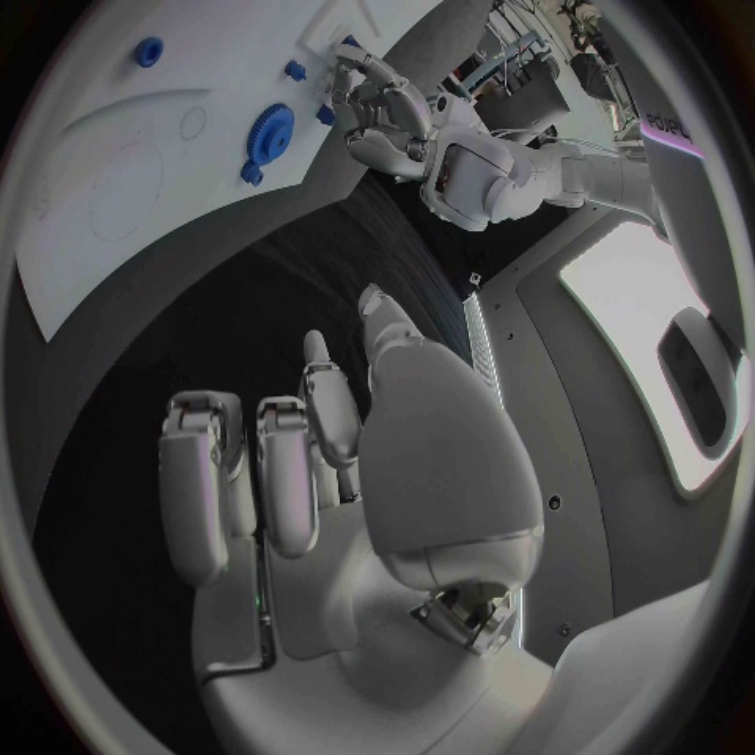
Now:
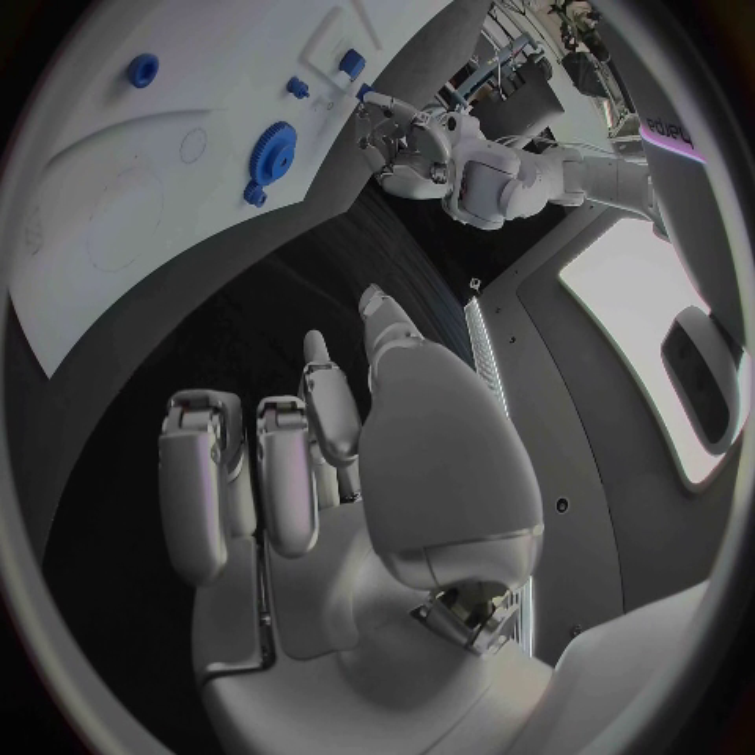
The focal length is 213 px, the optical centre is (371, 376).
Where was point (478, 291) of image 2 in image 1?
[478, 287]
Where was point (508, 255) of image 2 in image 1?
[509, 252]
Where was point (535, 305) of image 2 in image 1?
[534, 304]
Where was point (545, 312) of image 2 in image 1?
[543, 310]
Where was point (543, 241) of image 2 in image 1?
[544, 240]
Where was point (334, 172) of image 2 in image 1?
[333, 157]
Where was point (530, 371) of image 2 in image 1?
[527, 369]
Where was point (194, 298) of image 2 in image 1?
[190, 274]
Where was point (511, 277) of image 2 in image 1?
[512, 274]
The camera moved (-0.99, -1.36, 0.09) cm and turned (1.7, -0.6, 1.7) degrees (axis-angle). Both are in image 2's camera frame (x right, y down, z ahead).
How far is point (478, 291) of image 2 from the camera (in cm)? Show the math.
Same point in image 1: (478, 287)
Lens distortion: too large to triangulate
Depth by eye ≈ 299.0 cm
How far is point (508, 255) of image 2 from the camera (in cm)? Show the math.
Same point in image 1: (509, 252)
Lens distortion: too large to triangulate
Depth by eye ≈ 255.3 cm
